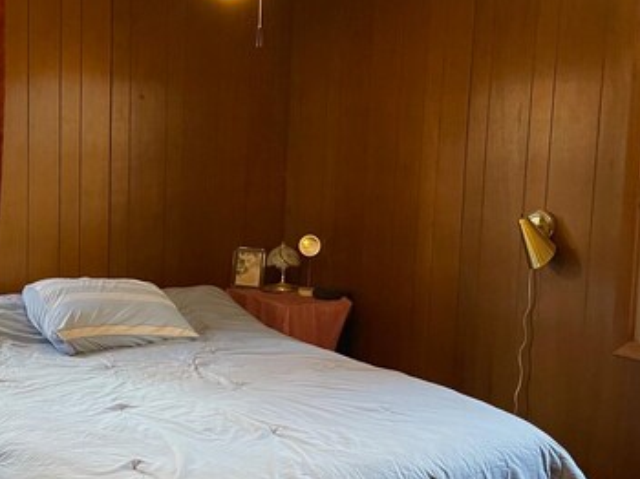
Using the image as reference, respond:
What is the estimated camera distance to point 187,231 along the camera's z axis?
14.2ft

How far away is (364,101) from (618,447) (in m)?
1.91

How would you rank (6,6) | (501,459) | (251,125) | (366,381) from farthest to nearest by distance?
(251,125) → (6,6) → (366,381) → (501,459)

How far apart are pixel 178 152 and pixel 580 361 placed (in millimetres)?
2060

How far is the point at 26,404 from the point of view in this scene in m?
2.56

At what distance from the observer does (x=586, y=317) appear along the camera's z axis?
351cm

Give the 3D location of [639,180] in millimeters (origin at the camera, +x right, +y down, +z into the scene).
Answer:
(1168, -219, 3356)

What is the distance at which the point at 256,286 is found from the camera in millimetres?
4379

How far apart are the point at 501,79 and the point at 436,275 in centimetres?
90

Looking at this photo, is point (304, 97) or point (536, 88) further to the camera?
point (304, 97)

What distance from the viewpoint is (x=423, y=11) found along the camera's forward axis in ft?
13.2

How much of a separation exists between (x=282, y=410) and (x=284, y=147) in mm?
2265

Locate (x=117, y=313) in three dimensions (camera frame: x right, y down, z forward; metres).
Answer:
(-0.80, 0.29, 3.38)

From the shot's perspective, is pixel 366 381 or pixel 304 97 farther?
pixel 304 97

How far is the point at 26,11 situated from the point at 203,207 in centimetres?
128

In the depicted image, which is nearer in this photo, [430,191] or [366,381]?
[366,381]

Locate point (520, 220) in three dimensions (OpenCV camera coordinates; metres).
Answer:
(0.79, -0.08, 3.58)

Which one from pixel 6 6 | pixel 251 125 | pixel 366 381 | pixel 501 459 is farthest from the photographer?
pixel 251 125

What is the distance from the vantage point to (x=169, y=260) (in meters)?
4.25

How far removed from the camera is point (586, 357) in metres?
3.52

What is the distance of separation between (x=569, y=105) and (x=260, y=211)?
1.71 meters

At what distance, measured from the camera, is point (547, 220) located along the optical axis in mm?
3540

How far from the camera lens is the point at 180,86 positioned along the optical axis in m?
4.22
